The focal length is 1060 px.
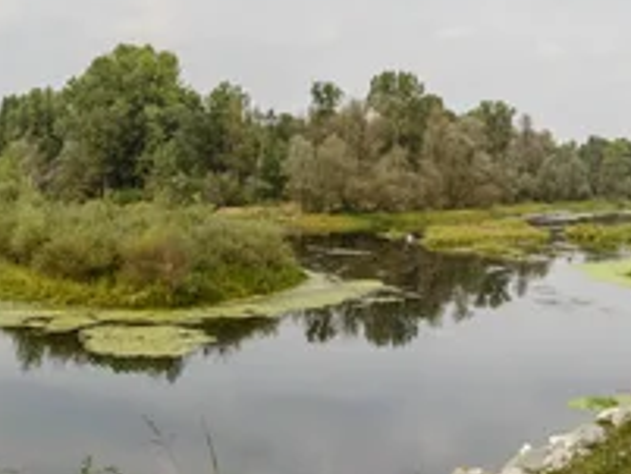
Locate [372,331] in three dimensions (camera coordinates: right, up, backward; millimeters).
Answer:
(1612, -2812, -32246)

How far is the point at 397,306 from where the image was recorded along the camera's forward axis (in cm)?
3762

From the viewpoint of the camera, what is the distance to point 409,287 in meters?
43.7

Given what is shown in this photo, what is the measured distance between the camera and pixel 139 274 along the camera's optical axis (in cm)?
3597

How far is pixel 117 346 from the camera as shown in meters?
27.5

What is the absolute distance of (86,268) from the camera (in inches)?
1462

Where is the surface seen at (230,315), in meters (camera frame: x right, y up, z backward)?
(-2.78, -2.50, -33.88)

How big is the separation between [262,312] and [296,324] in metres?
1.72

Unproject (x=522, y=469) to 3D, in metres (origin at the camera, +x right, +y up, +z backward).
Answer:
(2.86, -3.26, -15.40)

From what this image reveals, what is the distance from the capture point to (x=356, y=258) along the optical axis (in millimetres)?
56051

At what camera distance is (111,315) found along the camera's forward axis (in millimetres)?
32949

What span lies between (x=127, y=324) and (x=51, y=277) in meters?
7.37

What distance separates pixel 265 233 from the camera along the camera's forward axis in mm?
42041

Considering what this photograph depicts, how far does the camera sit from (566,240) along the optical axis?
71.6 m

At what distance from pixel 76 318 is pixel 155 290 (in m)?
3.94

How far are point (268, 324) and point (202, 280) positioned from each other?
5270 millimetres
